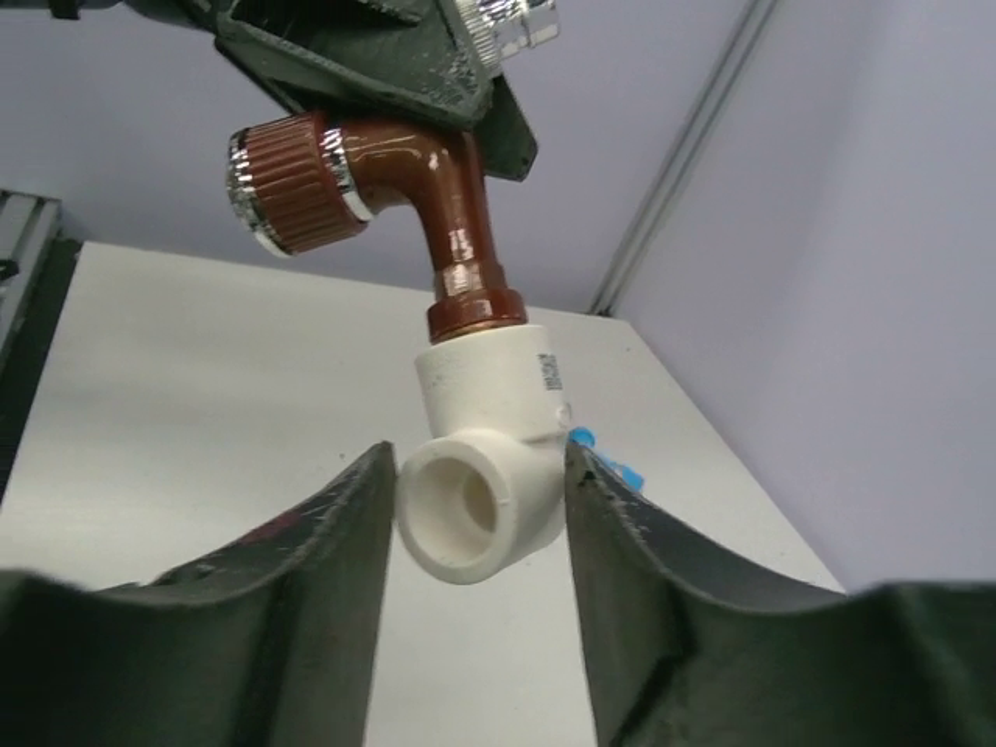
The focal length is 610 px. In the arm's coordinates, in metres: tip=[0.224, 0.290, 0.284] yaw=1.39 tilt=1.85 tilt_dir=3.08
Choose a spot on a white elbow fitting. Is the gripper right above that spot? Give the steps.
White elbow fitting: at (483, 489)
Where the gripper would land: (482, 461)
Error right in the image ≈ 0.001 m
Error up in the image ≈ -0.007 m
Image right, in the arm's axes = (cos(yaw), sin(yaw)) = (cos(1.39), sin(1.39)) = (0.180, 0.984)
Image up, in the arm's axes = (-sin(yaw), cos(yaw)) = (-0.984, 0.180)
Move = error right × image right + error up × image up = 0.001 × (0.180, 0.984) + (-0.007) × (-0.984, 0.180) = (0.007, 0.000) m
Target = tip + move = (0.224, 0.290) + (0.007, 0.000) = (0.231, 0.290) m
Distance to move = √(0.007² + 0.000²) = 0.007 m
Lined up (within 0.02 m)? 0.007 < 0.02, so yes
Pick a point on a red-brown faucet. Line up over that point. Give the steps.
Red-brown faucet: at (308, 179)
Where the gripper would land: (482, 461)
Error right in the image ≈ -0.065 m
Error up in the image ≈ 0.057 m
Image right, in the arm's axes = (cos(yaw), sin(yaw)) = (cos(1.39), sin(1.39)) = (0.180, 0.984)
Image up, in the arm's axes = (-sin(yaw), cos(yaw)) = (-0.984, 0.180)
Move = error right × image right + error up × image up = -0.065 × (0.180, 0.984) + 0.057 × (-0.984, 0.180) = (-0.068, -0.054) m
Target = tip + move = (0.224, 0.290) + (-0.068, -0.054) = (0.156, 0.236) m
Distance to move = √((-0.068)² + (-0.054)²) = 0.087 m
Lined up already (within 0.02 m)? 0.087 ≥ 0.02, so no
